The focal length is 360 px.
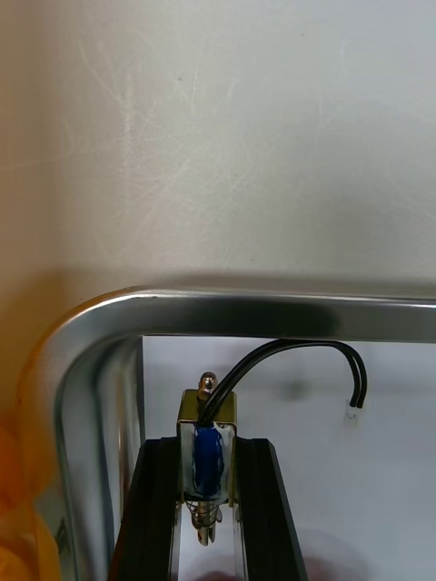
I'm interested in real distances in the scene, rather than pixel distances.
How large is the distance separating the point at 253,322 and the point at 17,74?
0.302 feet

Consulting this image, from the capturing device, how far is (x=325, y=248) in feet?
0.372

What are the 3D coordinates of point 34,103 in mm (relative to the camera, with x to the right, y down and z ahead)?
(-49, -50, 98)

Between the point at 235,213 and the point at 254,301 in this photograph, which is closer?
the point at 254,301

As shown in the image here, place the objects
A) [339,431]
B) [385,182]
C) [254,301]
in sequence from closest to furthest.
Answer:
1. [254,301]
2. [385,182]
3. [339,431]

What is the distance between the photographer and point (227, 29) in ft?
0.310

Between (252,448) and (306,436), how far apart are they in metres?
0.048

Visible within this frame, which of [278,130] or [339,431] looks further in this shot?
[339,431]

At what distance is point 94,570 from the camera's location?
0.122 m

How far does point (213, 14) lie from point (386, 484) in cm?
17.6

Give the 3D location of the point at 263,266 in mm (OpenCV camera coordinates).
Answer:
(17, -5, 114)

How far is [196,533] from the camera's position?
147 mm

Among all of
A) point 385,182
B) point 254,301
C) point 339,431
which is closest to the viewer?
point 254,301

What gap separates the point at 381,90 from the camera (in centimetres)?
10.0

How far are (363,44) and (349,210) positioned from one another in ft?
0.148

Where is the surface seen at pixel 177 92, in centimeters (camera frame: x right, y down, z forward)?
(-0.9, -5.3, 9.9)

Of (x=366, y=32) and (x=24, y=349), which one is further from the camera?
(x=24, y=349)

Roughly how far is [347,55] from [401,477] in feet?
0.505

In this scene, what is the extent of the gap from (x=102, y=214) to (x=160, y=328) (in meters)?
0.043

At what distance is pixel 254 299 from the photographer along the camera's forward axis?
0.280 feet

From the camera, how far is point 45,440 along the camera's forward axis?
96 millimetres

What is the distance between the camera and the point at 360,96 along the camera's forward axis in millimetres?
100

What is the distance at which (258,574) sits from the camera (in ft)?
0.209
